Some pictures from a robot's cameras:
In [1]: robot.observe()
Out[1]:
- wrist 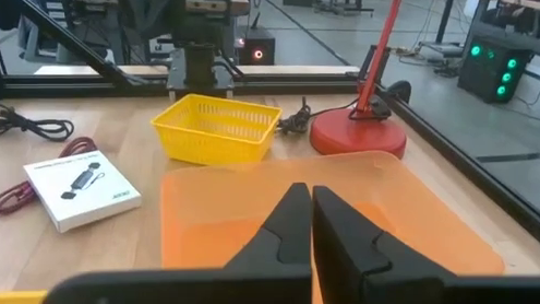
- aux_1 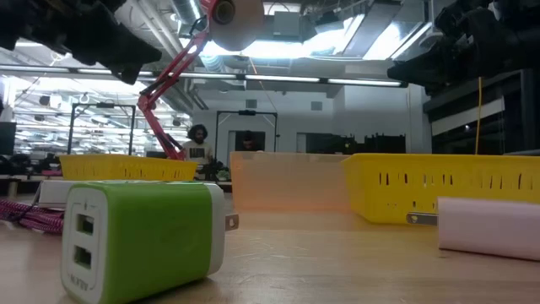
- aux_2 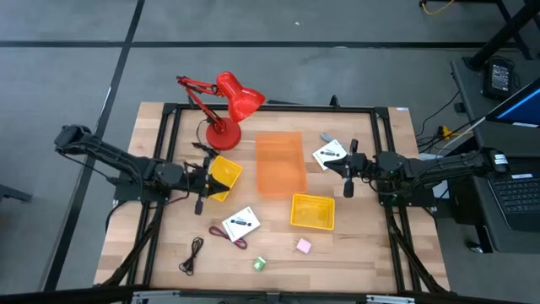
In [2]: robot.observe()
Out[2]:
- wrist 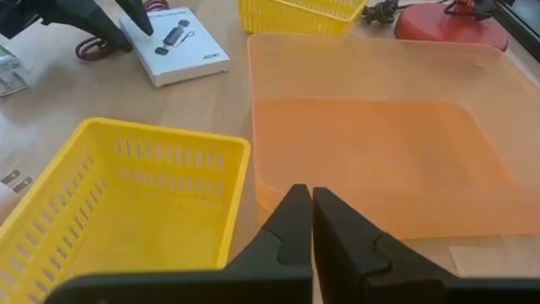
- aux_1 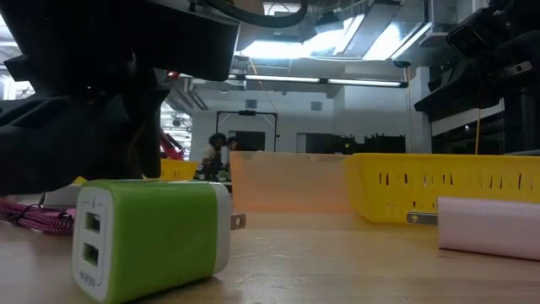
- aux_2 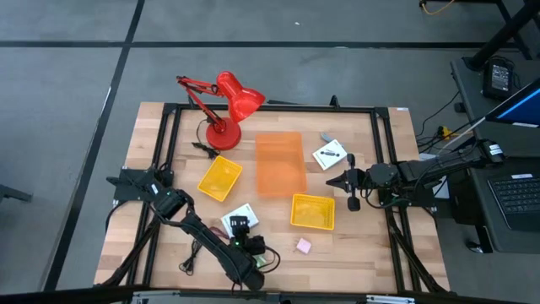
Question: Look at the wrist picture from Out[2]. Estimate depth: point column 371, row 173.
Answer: 305 mm

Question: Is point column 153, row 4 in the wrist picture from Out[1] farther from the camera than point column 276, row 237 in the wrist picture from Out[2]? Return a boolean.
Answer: True

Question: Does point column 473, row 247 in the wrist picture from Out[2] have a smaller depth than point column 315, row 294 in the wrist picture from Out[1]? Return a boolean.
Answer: True

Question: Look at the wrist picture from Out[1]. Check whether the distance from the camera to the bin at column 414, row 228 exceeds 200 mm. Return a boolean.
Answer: True

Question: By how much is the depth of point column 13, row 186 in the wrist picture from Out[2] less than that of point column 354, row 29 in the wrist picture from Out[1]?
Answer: 4117 mm

